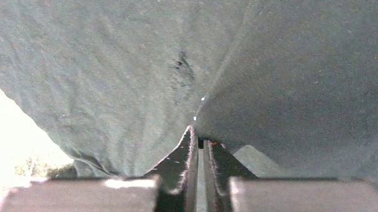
> Which way must you shift to be aligned with the cloth located at x=108, y=35: left or right?
left
> How far does the cloth located at x=108, y=35 lie from the point of view of this shot, in inches? Leave out the unit.
7.7
